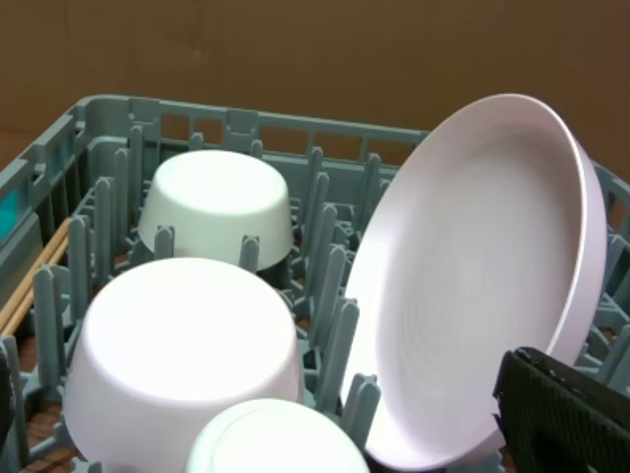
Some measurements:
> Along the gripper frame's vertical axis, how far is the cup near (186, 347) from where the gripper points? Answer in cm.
In the gripper frame, the vertical correction needed to align with the cup near (186, 347) is 8.6 cm down.
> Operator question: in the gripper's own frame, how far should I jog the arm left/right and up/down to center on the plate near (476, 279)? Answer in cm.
Move the gripper 11.0 cm to the right and 7.9 cm down.
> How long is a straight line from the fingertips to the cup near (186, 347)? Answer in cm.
Looks like 13.6 cm.
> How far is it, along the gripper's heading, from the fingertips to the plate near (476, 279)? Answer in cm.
Something like 14.4 cm.
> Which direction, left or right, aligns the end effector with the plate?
Right for the plate.
